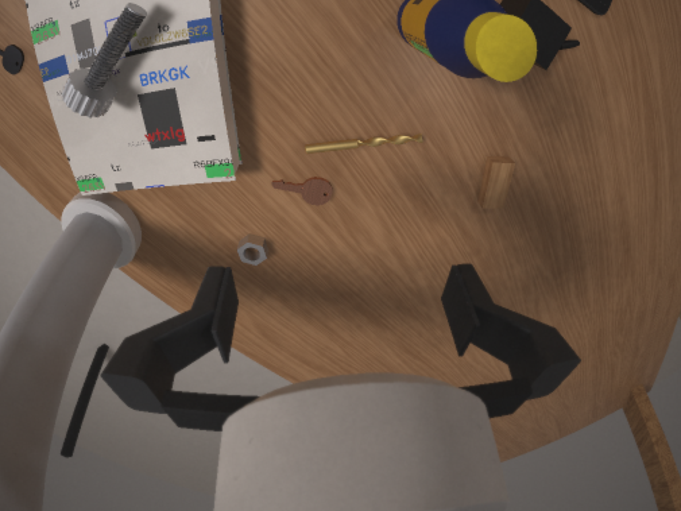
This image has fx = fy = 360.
> What is the distance between the camera and the bolt located at (92, 85)?
[1] 124 mm [2] 174 mm [3] 244 mm
2
> How far does the camera sit from the plug located at (569, 45)?
[1] 458 mm [2] 210 mm
2
> If you measured from the camera, would the bottle located at (468, 34) or the cube located at (541, 24) be closer?
[1] the bottle [2] the cube
1
> What's the distance from my viewpoint to the book located at (159, 62)?
[1] 130 mm [2] 194 mm
2
> Which is at a greater distance from the camera, the point at (149, 96) or the point at (587, 375)?
[1] the point at (587, 375) [2] the point at (149, 96)
1
> Tell me how far into the scene the point at (533, 221) sits, measured from the camera.
[1] 192 mm [2] 337 mm [3] 594 mm
2
> Of the two, the point at (61, 78) and the nut located at (252, 255), which is closest to the camera?
[1] the nut located at (252, 255) [2] the point at (61, 78)
2
> Depth reading at the point at (401, 221)?
[1] 330 mm [2] 158 mm
1
